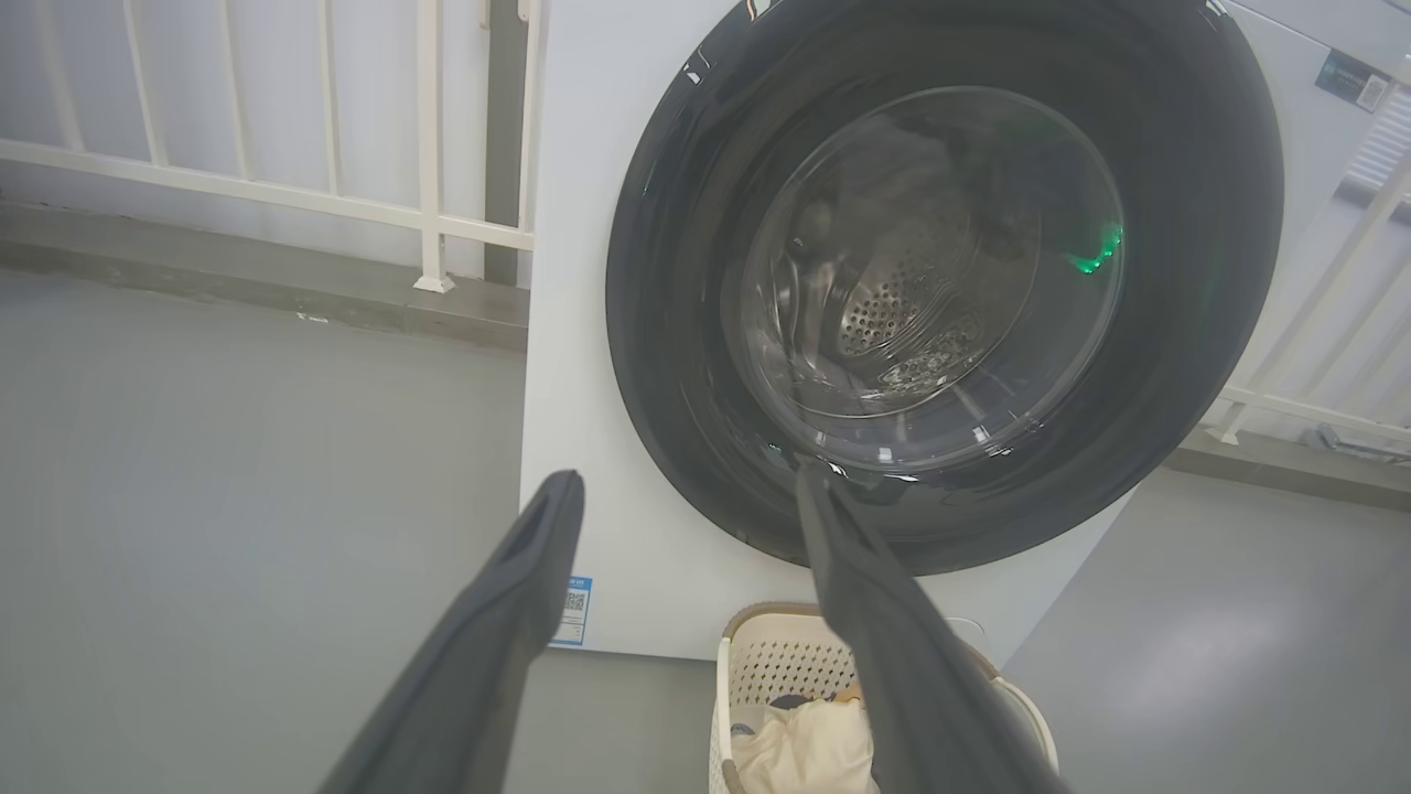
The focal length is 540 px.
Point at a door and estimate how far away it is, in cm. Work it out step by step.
Pixel: (684, 330)
Edge pixels: (605, 287), (1267, 287)
Span in the image = 1267 − 605 = 662 px
Real span ≈ 47.3 cm
Distance = focal length × real span ÷ span in the image = 540 × 47.3 ÷ 662 = 38.6 cm
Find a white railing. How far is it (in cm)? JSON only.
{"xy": [330, 203], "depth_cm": 116.5}
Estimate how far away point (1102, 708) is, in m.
0.713
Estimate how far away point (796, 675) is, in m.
0.598
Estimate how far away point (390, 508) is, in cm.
75.0
